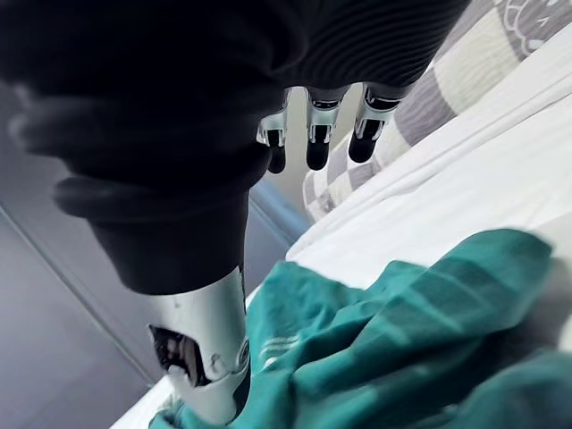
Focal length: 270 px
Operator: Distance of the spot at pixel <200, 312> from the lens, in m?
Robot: 0.066 m.
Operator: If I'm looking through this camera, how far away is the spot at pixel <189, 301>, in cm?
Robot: 6.4 cm from the camera.
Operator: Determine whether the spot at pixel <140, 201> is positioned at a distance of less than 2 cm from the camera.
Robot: no
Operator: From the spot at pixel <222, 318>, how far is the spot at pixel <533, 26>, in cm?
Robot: Around 66.8 cm, point to point.
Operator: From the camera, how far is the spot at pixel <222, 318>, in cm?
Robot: I'd say 6.9 cm.
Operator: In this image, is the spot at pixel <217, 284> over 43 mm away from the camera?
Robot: yes
